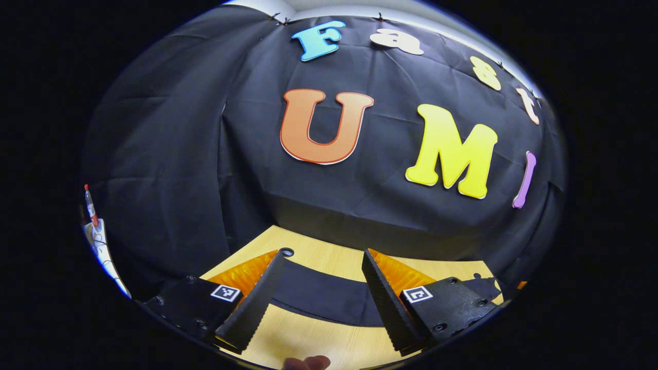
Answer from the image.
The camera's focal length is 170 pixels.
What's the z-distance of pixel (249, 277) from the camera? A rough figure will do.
Pixel (249, 277) sits about 86 mm away.
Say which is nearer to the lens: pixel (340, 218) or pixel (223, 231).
Should be pixel (340, 218).
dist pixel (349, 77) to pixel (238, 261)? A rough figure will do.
~697 mm
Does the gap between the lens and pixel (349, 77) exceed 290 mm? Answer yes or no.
yes
